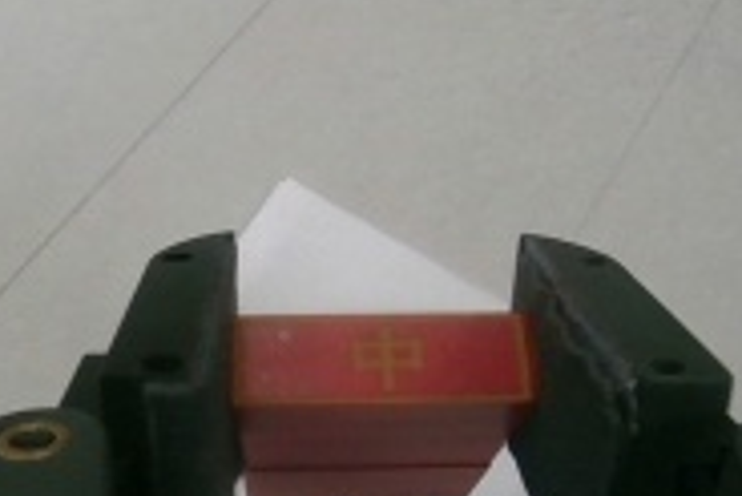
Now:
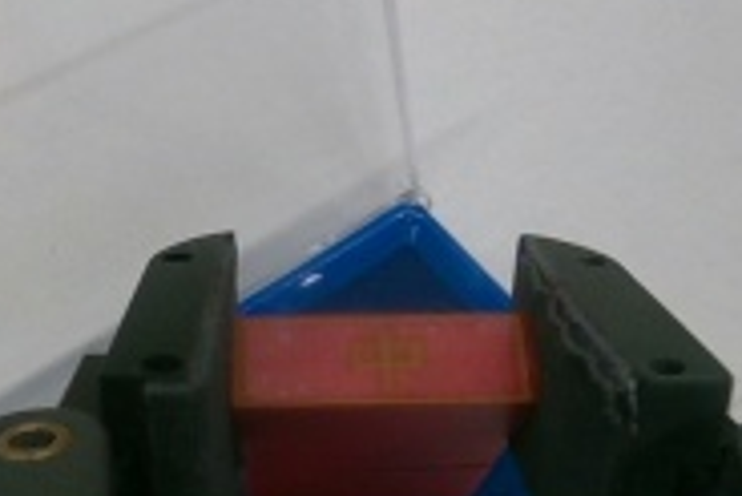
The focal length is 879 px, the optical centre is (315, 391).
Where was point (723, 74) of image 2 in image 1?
out of view
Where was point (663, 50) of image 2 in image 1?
out of view
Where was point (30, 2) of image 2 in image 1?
out of view
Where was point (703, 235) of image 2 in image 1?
out of view
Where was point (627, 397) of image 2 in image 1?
on the gripper
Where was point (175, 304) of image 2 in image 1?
on the gripper
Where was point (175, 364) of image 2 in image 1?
on the gripper
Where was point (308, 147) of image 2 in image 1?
out of view
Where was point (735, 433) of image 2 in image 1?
on the gripper
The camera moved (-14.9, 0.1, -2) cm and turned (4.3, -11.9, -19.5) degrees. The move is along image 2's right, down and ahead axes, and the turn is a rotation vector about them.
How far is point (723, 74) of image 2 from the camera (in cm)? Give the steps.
Same point in image 1: out of view, so can't triangulate
Estimated depth ≈ 24.0 cm
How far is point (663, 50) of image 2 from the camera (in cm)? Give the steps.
Same point in image 1: out of view, so can't triangulate
Estimated depth ≈ 24.3 cm
